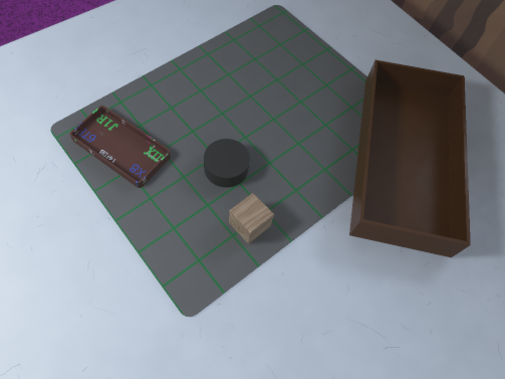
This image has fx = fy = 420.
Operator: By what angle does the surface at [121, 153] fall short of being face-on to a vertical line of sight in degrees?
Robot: 0
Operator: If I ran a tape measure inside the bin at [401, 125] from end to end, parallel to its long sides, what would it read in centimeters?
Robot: 23.4
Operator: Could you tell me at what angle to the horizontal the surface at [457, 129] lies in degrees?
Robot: 90
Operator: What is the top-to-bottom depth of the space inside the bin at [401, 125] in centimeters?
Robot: 3.6
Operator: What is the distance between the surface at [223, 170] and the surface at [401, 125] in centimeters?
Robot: 25.0
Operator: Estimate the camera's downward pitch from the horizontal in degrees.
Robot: 61
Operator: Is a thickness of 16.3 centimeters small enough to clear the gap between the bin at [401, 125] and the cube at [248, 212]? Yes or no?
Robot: No
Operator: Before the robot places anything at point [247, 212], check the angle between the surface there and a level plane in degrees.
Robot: 0
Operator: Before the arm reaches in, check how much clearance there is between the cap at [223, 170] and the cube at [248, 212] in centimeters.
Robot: 3.2
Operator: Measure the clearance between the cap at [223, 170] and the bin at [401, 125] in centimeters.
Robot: 13.1
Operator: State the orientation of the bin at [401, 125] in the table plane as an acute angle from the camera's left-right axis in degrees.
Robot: 79
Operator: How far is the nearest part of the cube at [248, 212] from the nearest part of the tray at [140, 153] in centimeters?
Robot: 11.1
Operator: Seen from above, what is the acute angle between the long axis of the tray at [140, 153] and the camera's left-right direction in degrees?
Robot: 35
